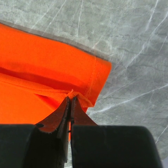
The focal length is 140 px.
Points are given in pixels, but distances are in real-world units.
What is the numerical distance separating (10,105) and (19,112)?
0.059 feet

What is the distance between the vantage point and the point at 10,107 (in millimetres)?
204

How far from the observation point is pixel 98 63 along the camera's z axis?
0.166 m

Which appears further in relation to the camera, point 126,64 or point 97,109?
point 97,109

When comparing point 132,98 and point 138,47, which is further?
point 132,98

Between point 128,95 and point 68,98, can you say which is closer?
point 68,98

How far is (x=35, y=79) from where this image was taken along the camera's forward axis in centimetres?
17.9

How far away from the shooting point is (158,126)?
224 mm

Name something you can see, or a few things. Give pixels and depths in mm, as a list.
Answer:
- orange t-shirt [14,70]: 174 mm

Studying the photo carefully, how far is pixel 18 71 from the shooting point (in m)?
0.174

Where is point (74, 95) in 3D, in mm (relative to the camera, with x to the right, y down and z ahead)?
(-11, 13, 158)

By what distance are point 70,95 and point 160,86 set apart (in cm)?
12.1

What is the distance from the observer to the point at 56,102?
191 mm

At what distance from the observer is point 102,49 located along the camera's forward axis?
0.163 m

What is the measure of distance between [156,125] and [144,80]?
3.43 inches

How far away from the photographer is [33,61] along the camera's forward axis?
168mm

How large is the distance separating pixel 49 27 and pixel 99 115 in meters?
0.143

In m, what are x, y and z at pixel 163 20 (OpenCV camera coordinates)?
(0.084, -0.067, 0.148)
